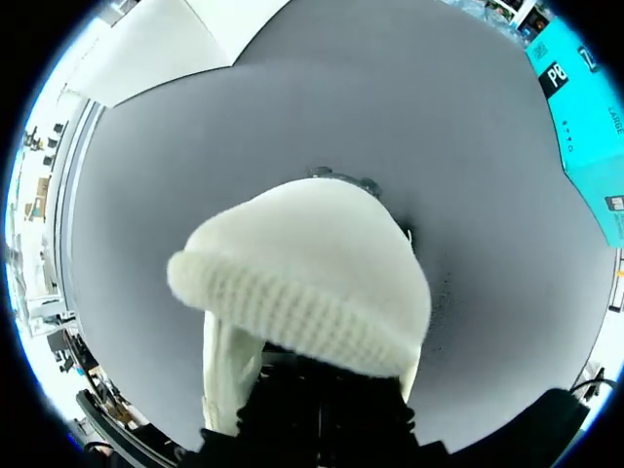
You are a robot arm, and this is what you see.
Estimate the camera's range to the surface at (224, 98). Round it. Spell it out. Fourteen centimetres.
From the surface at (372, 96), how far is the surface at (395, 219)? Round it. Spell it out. Ten centimetres.
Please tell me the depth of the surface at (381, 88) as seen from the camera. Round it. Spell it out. Thirteen centimetres.
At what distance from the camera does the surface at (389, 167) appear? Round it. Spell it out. Thirteen centimetres.
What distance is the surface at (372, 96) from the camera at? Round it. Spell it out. Thirteen centimetres.
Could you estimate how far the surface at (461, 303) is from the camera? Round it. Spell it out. Thirteen centimetres.
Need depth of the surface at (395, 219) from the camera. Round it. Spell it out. Thirteen centimetres.
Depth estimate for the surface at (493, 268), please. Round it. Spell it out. Twelve centimetres.
